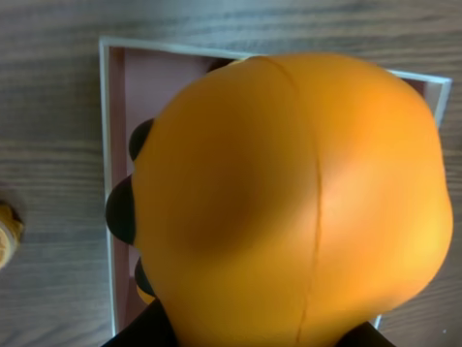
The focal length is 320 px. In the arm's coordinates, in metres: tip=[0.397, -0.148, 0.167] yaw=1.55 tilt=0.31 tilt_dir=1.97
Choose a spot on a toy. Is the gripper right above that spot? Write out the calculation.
Toy: pixel (279, 208)
Where the gripper would land: (191, 149)
Offset right in the image ≈ -0.003 m
Offset up in the image ≈ 0.038 m (measured parallel to the ground, though from here the point appears below the landing spot)
Image right, in the arm's axes = (cos(yaw), sin(yaw)) = (cos(1.55), sin(1.55)) = (0.021, 1.000)
Image up, in the arm's axes = (-sin(yaw), cos(yaw)) = (-1.000, 0.021)
Move = offset right × image right + offset up × image up = -0.003 × (0.021, 1.000) + 0.038 × (-1.000, 0.021) = (-0.038, -0.002) m
New position = tip + move = (0.397, -0.148) + (-0.038, -0.002) = (0.359, -0.150) m
Distance to move = √((-0.038)² + (-0.002)²) = 0.038 m
Lined up (within 0.02 m)? 0.038 ≥ 0.02, so no
